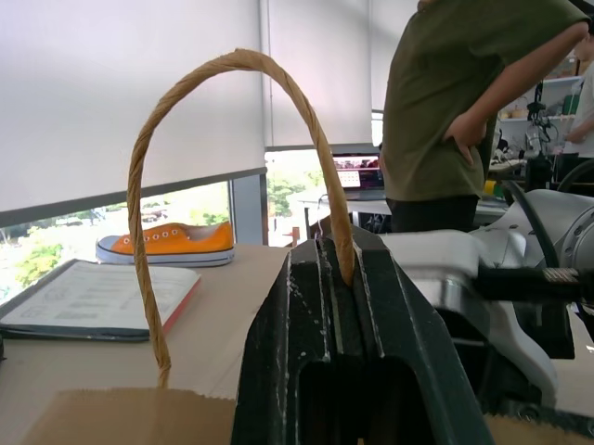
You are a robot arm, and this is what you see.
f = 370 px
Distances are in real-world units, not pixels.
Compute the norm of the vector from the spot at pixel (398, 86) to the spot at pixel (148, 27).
0.648 m
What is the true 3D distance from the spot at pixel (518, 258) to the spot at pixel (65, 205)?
0.746 m
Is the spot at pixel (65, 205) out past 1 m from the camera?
no
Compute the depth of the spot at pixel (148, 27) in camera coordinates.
0.837 m
